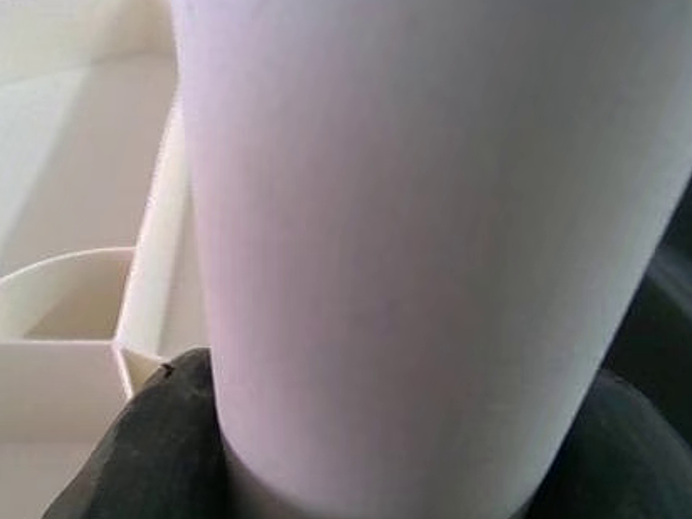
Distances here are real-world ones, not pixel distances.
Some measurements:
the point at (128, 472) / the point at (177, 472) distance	0.5 cm
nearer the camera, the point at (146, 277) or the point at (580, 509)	the point at (580, 509)
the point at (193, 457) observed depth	6.4 cm
